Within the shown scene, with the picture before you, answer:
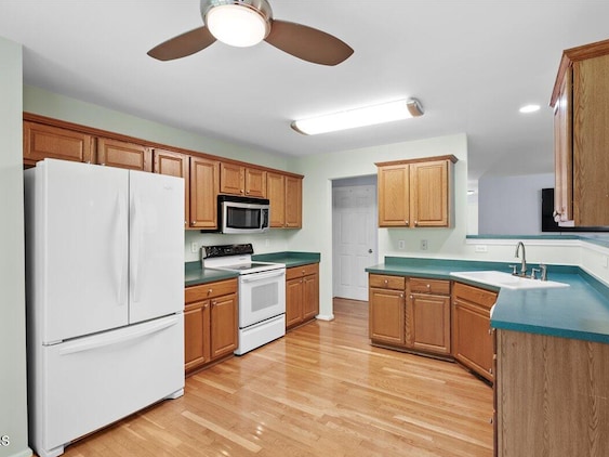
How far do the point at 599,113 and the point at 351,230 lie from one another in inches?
188

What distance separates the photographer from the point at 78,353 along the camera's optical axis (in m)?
2.06

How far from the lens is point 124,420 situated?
7.64ft

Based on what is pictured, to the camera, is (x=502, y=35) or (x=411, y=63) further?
(x=411, y=63)

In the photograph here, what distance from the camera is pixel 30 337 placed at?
2.06m

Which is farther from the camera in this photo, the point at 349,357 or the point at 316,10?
the point at 349,357

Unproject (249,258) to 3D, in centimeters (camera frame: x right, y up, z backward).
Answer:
(-74, -40, -436)

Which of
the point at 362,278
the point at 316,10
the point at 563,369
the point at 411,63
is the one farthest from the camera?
the point at 362,278

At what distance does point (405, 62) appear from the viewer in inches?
82.6

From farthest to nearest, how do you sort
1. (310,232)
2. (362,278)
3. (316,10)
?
(362,278) → (310,232) → (316,10)

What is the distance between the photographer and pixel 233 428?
2.19 meters

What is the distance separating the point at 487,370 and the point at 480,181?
6391mm

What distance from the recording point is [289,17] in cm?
169

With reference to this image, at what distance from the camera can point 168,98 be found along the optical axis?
274cm

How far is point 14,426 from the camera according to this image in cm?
193

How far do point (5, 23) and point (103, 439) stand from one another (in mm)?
2509

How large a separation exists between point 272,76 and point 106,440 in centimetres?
269

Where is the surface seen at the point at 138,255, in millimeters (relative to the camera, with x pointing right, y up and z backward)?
(-1176, -190, -2336)

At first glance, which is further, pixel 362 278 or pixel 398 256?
pixel 362 278

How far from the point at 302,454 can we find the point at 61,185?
218 cm

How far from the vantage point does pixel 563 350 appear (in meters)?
1.35

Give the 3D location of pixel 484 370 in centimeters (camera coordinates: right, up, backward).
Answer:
(155, -122, -266)

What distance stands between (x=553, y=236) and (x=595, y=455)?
2348 mm
